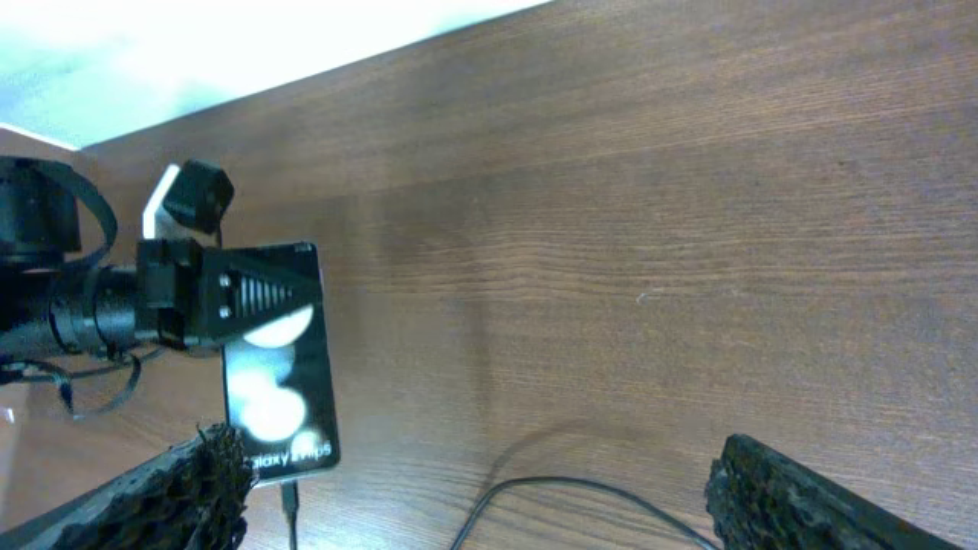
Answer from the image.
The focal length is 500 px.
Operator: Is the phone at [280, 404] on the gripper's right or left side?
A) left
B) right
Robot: A
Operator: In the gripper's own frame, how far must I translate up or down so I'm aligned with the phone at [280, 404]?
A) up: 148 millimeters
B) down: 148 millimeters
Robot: B
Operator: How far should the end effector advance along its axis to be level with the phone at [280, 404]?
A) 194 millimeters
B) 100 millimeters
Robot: A
